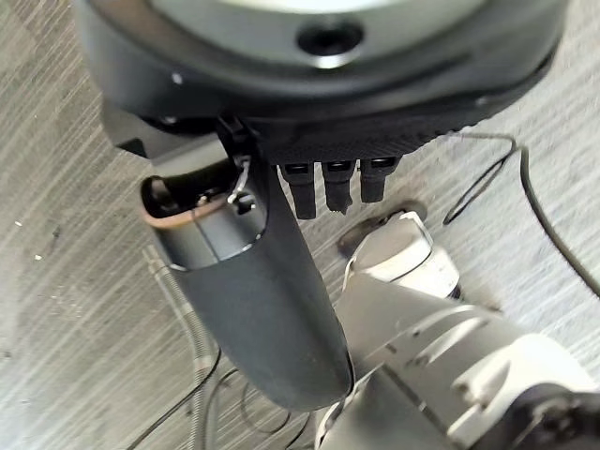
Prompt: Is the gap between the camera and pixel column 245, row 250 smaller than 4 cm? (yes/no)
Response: No.

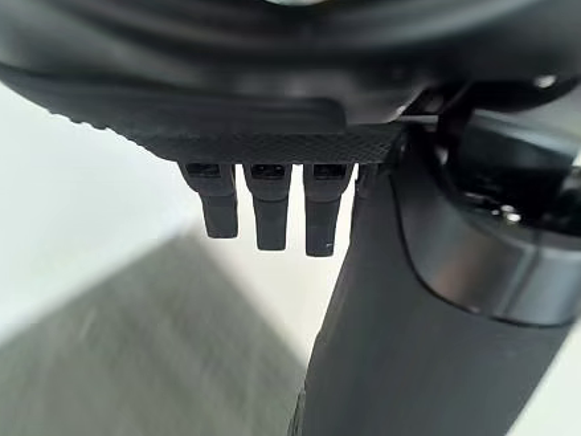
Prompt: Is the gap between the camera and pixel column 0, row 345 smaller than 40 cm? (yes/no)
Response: No.

